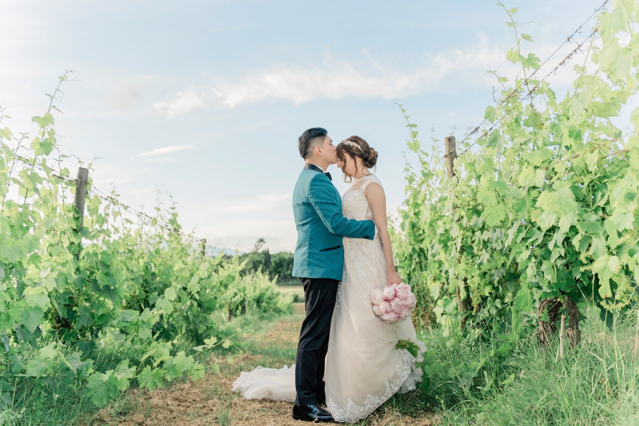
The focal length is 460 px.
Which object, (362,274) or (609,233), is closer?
(609,233)

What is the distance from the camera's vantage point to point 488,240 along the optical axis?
3842 mm

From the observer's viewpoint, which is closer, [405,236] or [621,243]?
[621,243]

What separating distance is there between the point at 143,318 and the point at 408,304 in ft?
7.84

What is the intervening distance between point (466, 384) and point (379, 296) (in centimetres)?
92

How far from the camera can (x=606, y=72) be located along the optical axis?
2.48 metres

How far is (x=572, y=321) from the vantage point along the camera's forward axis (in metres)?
3.20

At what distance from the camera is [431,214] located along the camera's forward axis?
4.91 meters

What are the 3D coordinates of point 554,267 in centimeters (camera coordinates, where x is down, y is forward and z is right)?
(35, 290, 150)

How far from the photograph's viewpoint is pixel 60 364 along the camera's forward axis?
356cm

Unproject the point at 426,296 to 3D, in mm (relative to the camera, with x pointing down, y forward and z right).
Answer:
(1126, 6156, 1439)

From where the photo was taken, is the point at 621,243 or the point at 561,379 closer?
the point at 621,243

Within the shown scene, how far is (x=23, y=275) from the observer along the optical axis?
3.50 meters

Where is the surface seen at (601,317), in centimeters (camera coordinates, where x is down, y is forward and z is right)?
(67, 294, 182)

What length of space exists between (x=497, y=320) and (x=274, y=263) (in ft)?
111

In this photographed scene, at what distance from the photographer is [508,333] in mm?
4203

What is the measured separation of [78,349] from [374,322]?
2.80 metres

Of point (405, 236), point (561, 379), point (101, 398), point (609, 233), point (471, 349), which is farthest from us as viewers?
point (405, 236)

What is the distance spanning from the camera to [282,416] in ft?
12.0

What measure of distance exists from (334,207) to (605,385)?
2000 mm

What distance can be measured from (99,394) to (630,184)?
11.8 ft

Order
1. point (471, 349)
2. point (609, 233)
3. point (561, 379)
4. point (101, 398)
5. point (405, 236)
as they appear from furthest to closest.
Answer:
point (405, 236) > point (471, 349) > point (101, 398) > point (561, 379) > point (609, 233)

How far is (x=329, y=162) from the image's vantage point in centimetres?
373
